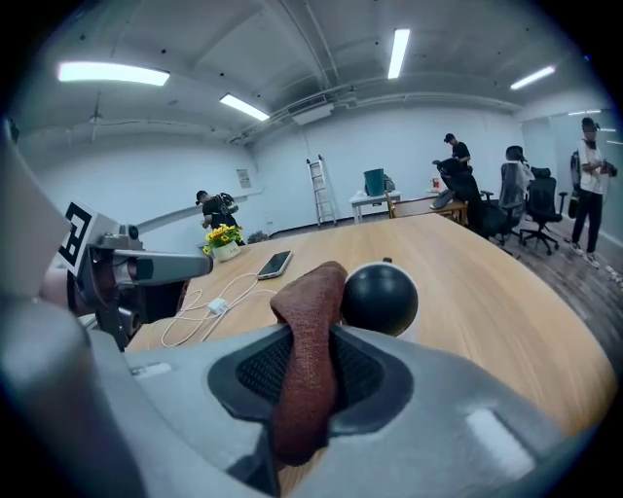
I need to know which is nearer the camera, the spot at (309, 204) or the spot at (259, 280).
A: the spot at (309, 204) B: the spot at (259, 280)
B: the spot at (259, 280)
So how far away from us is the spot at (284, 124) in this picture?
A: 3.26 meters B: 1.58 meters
A: 3.26 meters
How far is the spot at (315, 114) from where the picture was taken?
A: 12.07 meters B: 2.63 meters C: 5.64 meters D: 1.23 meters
B: 2.63 meters
